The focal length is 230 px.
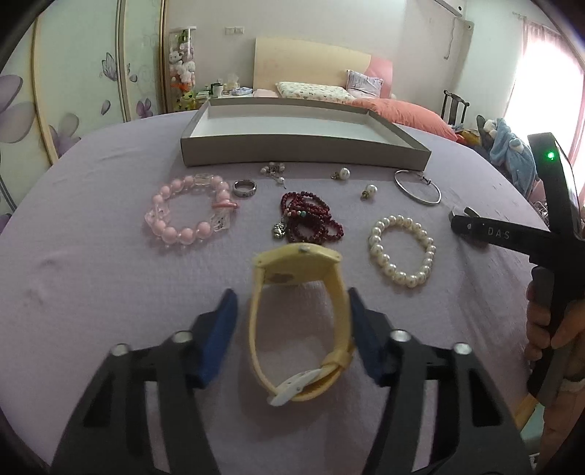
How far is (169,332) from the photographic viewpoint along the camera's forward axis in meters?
0.10

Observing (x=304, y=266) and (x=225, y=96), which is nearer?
(x=304, y=266)

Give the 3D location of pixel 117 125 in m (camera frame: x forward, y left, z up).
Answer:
(0.351, 0.400, 0.260)

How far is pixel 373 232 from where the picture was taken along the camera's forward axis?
172 mm

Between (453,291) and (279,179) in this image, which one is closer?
(453,291)

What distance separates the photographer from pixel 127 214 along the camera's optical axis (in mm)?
164

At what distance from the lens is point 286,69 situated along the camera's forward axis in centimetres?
168.6

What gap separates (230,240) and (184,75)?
6.834ft

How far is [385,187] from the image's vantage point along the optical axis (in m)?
0.23

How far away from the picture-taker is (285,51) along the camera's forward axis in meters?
1.55

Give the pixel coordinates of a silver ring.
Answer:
(244,188)

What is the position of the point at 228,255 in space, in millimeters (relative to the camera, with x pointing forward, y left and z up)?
(148, 43, -12)

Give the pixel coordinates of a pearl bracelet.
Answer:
(402, 249)

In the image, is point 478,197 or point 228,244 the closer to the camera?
point 228,244

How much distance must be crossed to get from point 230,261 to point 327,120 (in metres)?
0.35

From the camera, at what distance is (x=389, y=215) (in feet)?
0.65

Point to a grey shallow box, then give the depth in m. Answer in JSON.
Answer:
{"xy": [304, 148], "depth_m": 0.233}

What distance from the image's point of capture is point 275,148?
0.23 metres

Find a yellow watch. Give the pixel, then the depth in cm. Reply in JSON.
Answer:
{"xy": [299, 321], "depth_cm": 12.1}

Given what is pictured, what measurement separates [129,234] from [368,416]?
0.21 m

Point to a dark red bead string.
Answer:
[310, 217]

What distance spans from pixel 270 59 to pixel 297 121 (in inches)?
75.20

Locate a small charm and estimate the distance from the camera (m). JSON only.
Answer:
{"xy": [274, 171], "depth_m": 0.225}
